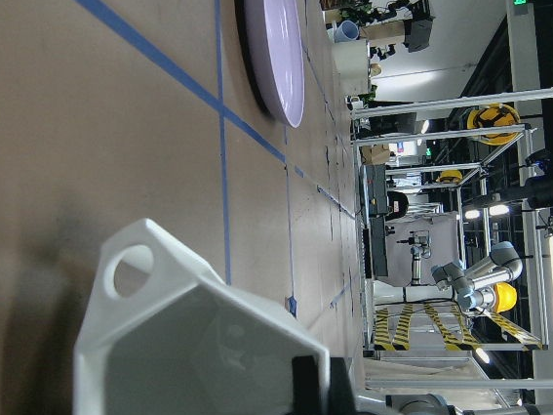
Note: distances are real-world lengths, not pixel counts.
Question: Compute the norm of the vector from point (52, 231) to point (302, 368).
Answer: I get 10.2 cm.

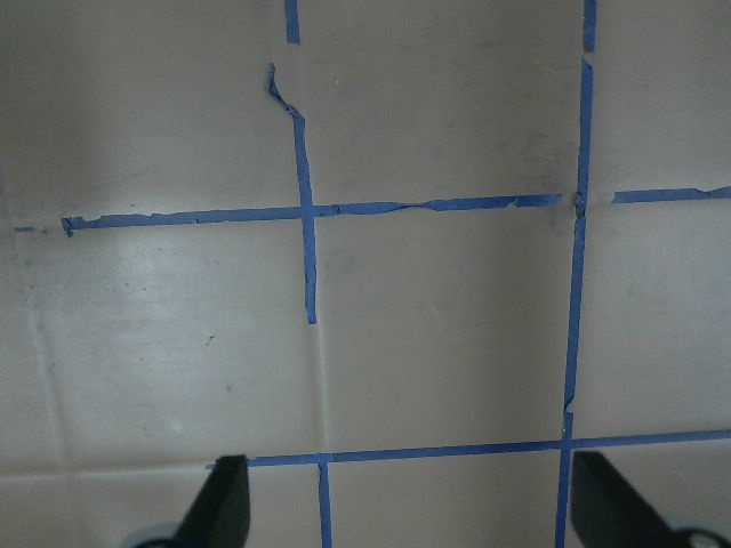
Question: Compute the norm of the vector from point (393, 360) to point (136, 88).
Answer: I get 31.6 cm.

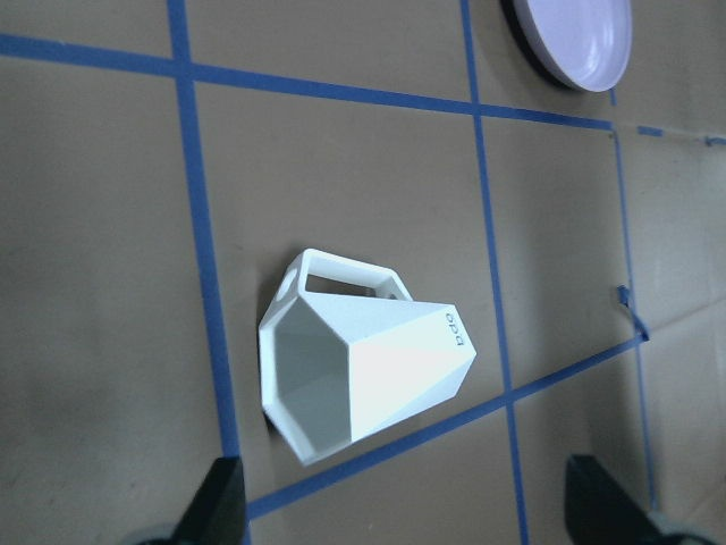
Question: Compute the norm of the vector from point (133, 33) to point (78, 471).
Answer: I get 20.7 cm.

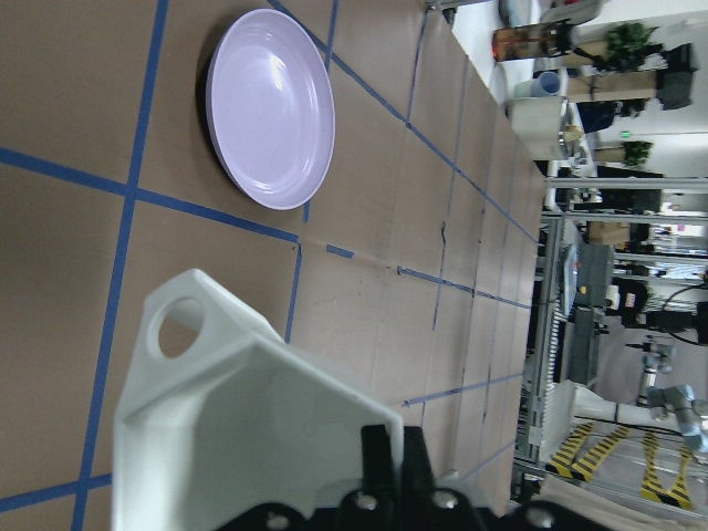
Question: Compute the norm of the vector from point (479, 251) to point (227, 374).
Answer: I get 111.0 cm.

